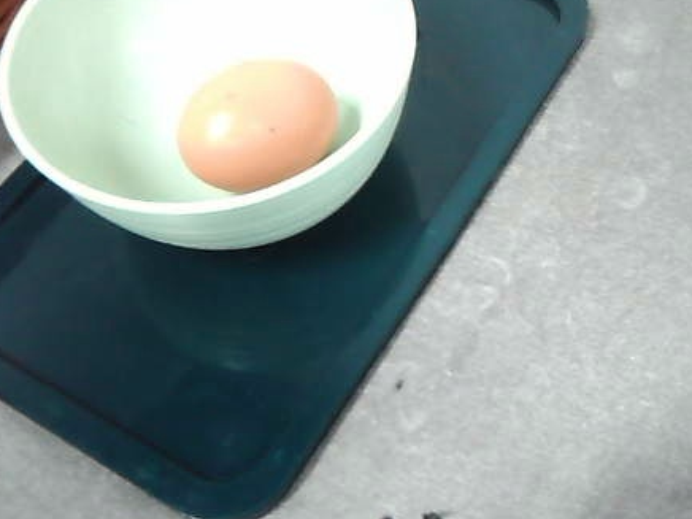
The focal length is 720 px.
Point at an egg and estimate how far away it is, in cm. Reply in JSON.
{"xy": [259, 123], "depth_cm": 24.1}
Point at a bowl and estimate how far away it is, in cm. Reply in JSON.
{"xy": [100, 69], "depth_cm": 25.7}
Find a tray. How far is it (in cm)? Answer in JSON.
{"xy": [199, 370], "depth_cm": 25.0}
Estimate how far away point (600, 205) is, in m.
0.27
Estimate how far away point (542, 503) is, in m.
0.23
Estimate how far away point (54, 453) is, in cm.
24.3
